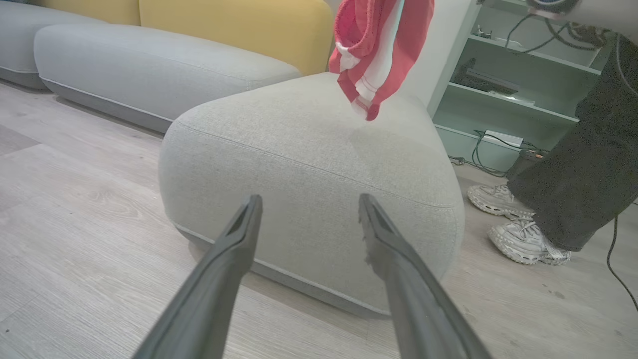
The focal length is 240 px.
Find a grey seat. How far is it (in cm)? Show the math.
Position in the image: (309, 149)
Edges: (176, 119), (462, 239)
Apparent size = sqrt((462 - 176)**2 + (239 - 119)**2) = 310 px
Real size ~ 55.7 cm
Distance = focal length * real size / apparent size = 240 * 55.7 / 310 = 43.1 cm
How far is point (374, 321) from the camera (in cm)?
56.1
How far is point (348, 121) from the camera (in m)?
0.520
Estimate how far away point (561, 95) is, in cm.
144.6
